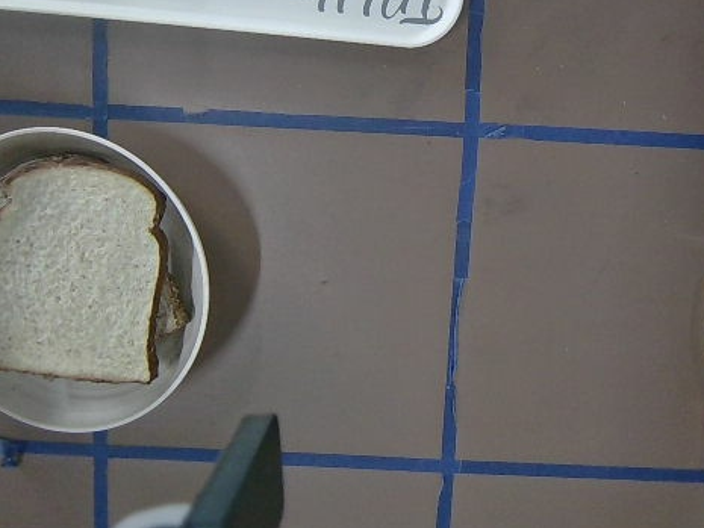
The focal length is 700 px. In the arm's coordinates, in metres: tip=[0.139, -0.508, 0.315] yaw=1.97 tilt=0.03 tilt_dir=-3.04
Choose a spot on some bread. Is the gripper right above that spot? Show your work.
Bread: at (65, 289)
Spot straight below the gripper: (453, 228)
Gap right in the picture: about -0.252 m
Gap up in the picture: about -0.033 m
Picture right, in the arm's axes = (cos(yaw), sin(yaw)) = (cos(1.97), sin(1.97)) = (-0.389, 0.921)
Picture up, in the arm's axes = (-sin(yaw), cos(yaw)) = (-0.921, -0.389)
Move = gap right * picture right + gap up * picture up = -0.252 * (-0.389, 0.921) + (-0.033) * (-0.921, -0.389) = (0.128, -0.219) m
Goal = tip + move = (0.139, -0.508) + (0.128, -0.219) = (0.267, -0.727) m
Distance to move = sqrt(0.128^2 + (-0.219)^2) = 0.254 m
Lined up (within 0.02 m)? 0.254 >= 0.02, so no
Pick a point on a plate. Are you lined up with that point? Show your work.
Plate: at (87, 409)
Spot straight below the gripper: (453, 228)
Gap right in the picture: about -0.250 m
Gap up in the picture: about -0.118 m
Picture right, in the arm's axes = (cos(yaw), sin(yaw)) = (cos(1.97), sin(1.97)) = (-0.389, 0.921)
Picture up, in the arm's axes = (-sin(yaw), cos(yaw)) = (-0.921, -0.389)
Move = gap right * picture right + gap up * picture up = -0.250 * (-0.389, 0.921) + (-0.118) * (-0.921, -0.389) = (0.206, -0.184) m
Goal = tip + move = (0.139, -0.508) + (0.206, -0.184) = (0.345, -0.692) m
Distance to move = sqrt(0.206^2 + (-0.184)^2) = 0.276 m
Lined up (within 0.02 m)? 0.276 >= 0.02, so no
